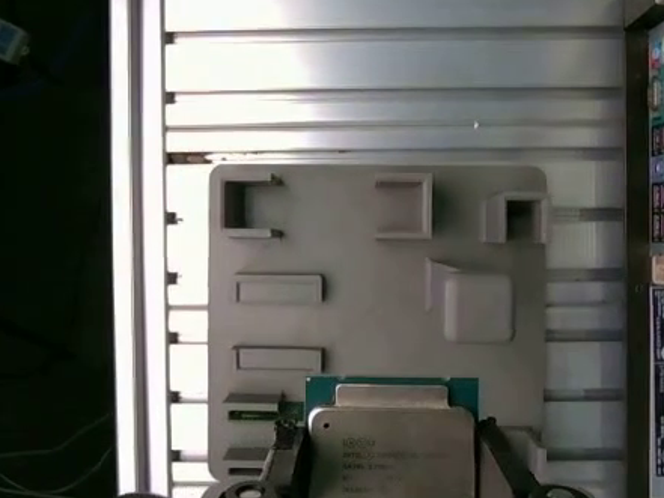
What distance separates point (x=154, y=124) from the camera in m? 0.398 meters
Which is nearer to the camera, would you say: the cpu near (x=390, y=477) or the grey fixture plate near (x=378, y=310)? the cpu
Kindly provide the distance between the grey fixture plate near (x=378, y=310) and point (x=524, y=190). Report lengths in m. 0.122 meters
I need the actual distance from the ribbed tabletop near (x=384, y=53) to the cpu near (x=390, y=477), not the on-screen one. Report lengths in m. 0.303 meters
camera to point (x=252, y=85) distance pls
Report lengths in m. 0.394 meters
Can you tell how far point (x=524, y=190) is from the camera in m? 0.381 meters
